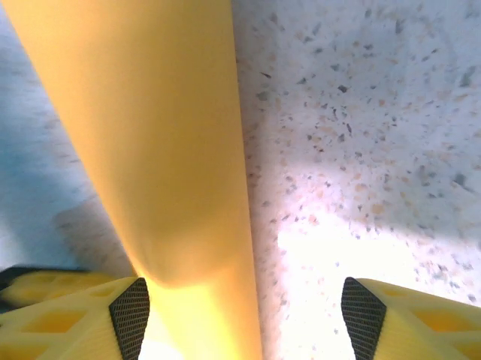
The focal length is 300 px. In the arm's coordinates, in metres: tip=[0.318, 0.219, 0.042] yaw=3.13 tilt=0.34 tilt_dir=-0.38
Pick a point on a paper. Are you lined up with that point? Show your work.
Paper: pixel (151, 135)
Going straight down, the gripper lands at: (272, 235)
Offset right in the image ≈ -0.020 m
Offset up in the image ≈ 0.051 m
Image right, in the arm's axes = (cos(yaw), sin(yaw)) = (cos(3.13), sin(3.13)) = (-1.000, 0.012)
Image up, in the arm's axes = (-sin(yaw), cos(yaw)) = (-0.012, -1.000)
Move = offset right · image right + offset up · image up = -0.020 · (-1.000, 0.012) + 0.051 · (-0.012, -1.000) = (0.019, -0.051) m
Target = tip + move = (0.318, 0.219) + (0.019, -0.051) = (0.337, 0.168) m
Length of the move = √(0.019² + (-0.051)²) = 0.054 m
Lined up (within 0.02 m)? 0.054 ≥ 0.02, so no
